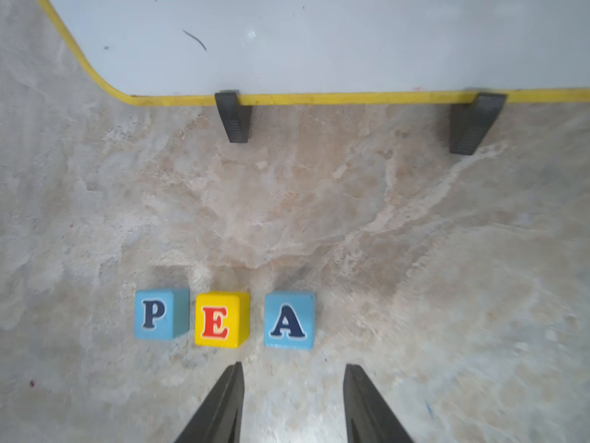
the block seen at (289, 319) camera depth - 145 mm
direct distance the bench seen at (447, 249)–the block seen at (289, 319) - 104 mm
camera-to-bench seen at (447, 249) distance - 151 mm
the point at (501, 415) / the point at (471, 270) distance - 76 mm
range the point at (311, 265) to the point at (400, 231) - 60 mm
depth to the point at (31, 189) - 216 mm
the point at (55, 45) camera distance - 228 mm
